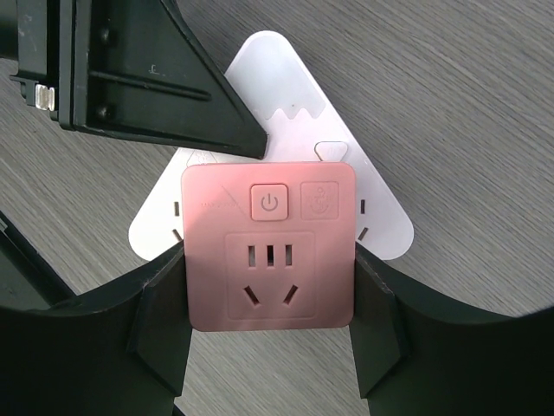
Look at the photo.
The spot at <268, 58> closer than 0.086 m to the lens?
No

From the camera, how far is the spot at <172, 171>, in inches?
7.3 in

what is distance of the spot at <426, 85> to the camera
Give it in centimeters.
20.3 cm

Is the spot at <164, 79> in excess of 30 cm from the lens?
No

